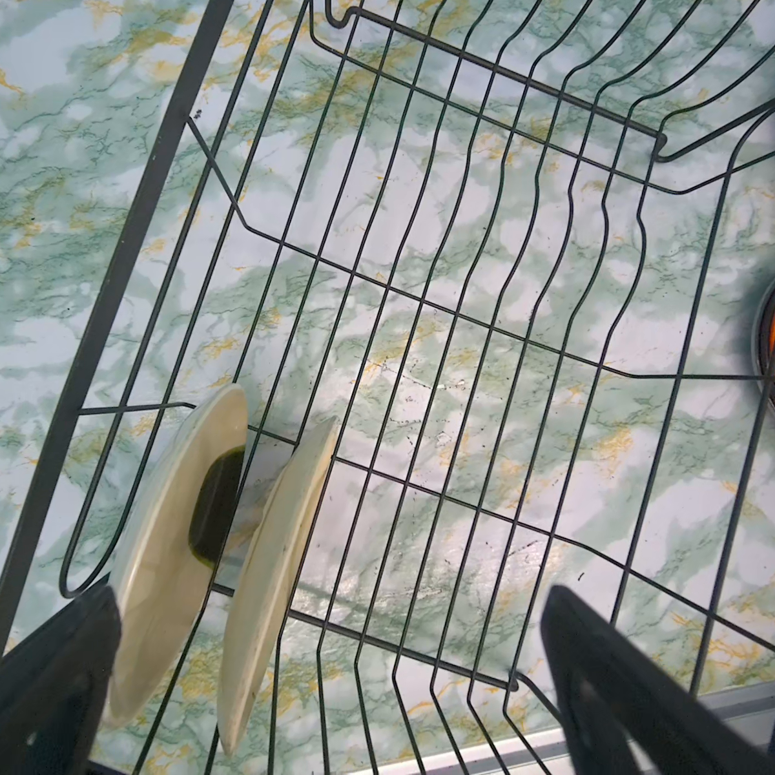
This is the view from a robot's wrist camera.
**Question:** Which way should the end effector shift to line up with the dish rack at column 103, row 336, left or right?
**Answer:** From what I can see, left.

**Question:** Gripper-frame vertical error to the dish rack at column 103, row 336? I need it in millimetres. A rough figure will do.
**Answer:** It's 21 mm up.

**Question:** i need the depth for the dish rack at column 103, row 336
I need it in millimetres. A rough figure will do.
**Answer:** Somewhere near 167 mm.

